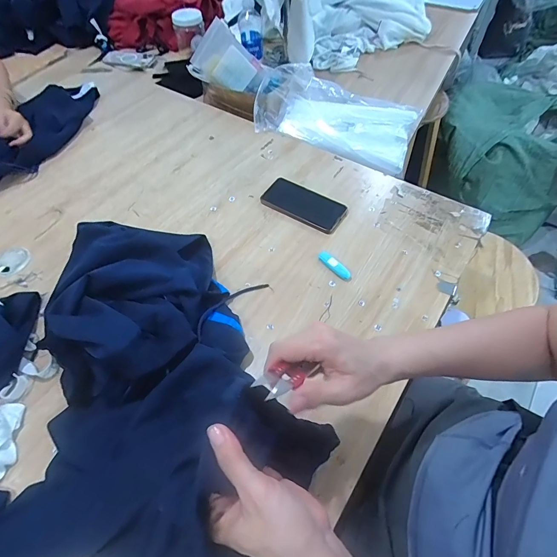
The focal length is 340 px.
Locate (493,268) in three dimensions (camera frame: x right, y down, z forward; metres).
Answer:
(0.513, -0.023, 0.809)

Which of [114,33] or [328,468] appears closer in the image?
[328,468]

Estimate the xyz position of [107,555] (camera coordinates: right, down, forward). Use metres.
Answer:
(-0.191, 0.309, 0.377)

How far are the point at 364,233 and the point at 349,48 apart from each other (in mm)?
748

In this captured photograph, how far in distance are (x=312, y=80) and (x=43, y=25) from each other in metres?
0.937

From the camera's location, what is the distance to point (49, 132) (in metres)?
0.790

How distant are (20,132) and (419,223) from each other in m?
0.876

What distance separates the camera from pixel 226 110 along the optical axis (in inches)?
34.91

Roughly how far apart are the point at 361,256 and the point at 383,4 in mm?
881

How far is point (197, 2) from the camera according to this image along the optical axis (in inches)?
41.08

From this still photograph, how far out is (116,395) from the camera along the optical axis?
1.486ft

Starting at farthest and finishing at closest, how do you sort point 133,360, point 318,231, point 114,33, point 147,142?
point 114,33, point 147,142, point 318,231, point 133,360

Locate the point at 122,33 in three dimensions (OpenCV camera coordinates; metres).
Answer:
(-0.505, -0.793, 1.096)

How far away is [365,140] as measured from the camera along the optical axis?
77.0 centimetres

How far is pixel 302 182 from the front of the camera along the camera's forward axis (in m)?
0.708

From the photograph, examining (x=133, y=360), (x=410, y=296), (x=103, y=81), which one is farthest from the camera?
(x=103, y=81)

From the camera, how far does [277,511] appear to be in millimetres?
234

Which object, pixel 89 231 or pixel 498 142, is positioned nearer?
pixel 89 231

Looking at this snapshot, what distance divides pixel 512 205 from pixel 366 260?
1.122m

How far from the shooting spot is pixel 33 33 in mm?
1092

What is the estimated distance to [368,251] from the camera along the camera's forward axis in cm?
62.9

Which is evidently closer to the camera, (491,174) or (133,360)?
(133,360)

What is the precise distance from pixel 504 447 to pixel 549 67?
5.914 feet
